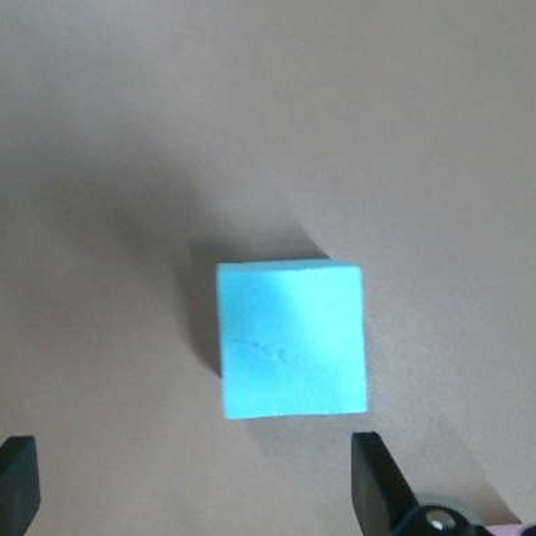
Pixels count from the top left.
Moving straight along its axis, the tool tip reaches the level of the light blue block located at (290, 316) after 5.0 cm.
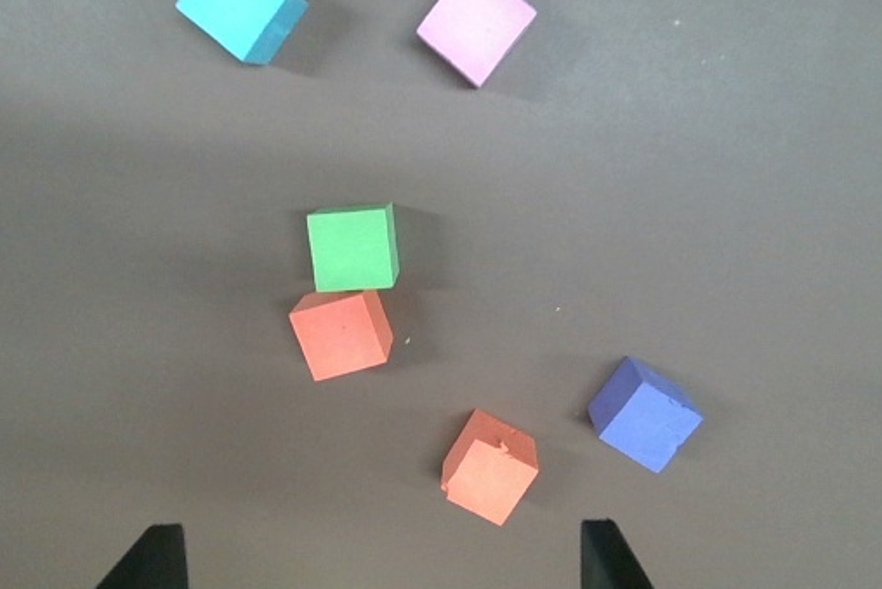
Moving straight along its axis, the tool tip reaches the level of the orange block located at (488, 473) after 36.9 cm.
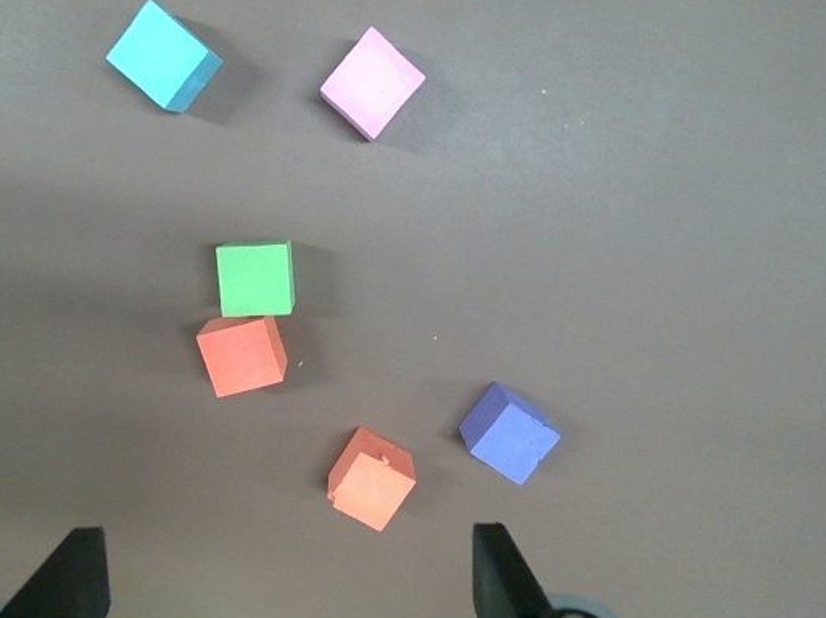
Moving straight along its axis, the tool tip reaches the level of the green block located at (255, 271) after 36.9 cm.
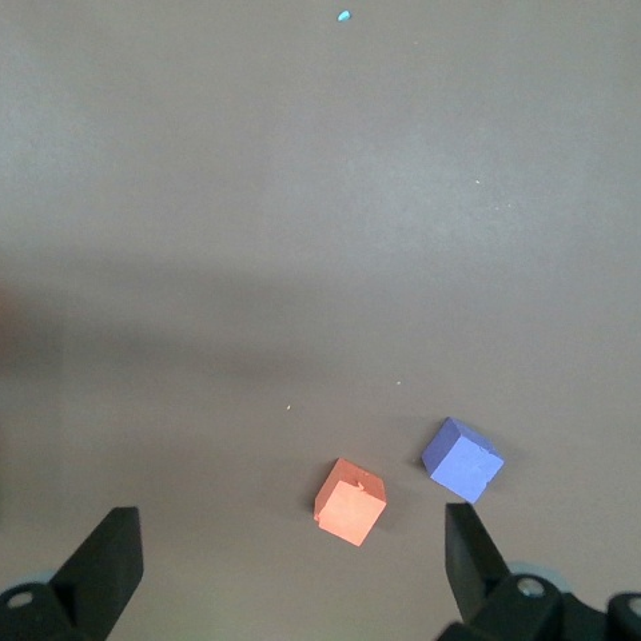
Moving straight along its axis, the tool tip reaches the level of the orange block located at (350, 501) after 38.0 cm.
